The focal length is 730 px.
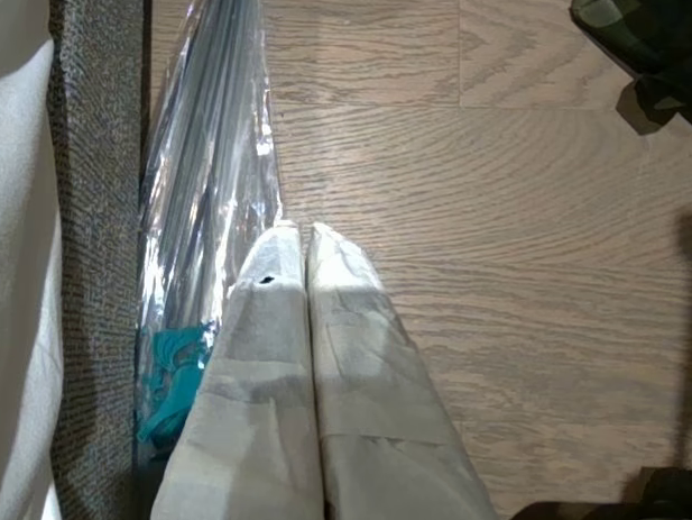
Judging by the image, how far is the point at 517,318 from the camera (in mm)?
631

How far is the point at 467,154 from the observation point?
0.640 m

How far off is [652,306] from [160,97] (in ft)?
1.464

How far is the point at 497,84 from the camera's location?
650 millimetres

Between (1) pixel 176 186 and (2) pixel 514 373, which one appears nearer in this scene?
(1) pixel 176 186

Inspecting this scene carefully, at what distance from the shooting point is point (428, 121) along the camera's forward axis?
2.097 feet

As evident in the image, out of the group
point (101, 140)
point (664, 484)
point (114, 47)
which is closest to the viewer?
point (101, 140)

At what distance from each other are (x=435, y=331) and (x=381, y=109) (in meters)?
0.193

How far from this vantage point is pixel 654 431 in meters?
0.636

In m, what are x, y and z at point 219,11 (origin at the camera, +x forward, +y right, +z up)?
(0.609, -0.108, 0.208)

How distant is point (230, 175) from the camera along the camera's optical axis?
58.7 centimetres

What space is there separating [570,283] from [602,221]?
5.9cm

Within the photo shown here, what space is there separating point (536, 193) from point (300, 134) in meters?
0.205

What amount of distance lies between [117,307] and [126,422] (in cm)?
7.6

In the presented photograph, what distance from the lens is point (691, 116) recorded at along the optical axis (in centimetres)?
66.4

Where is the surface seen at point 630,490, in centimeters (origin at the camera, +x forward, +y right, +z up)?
(62.9, 22.8, -18.9)

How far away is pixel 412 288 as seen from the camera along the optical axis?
2.039ft

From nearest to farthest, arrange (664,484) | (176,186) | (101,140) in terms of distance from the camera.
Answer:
(101,140)
(176,186)
(664,484)

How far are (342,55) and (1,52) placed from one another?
442 millimetres

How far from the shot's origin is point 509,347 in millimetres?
628

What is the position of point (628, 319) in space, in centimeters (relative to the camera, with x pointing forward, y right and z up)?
(64.3, 22.9, -5.0)
